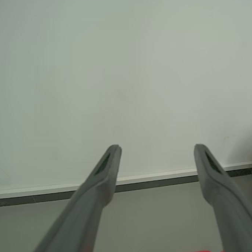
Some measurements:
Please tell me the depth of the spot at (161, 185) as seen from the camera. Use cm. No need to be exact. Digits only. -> 67
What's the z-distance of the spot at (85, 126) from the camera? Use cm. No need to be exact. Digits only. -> 52
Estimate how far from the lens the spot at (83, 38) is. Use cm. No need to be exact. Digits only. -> 41
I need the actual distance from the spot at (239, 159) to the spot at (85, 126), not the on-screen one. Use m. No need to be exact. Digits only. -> 0.59
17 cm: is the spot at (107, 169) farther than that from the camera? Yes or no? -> no
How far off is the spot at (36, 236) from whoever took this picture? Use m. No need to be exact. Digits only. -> 0.54
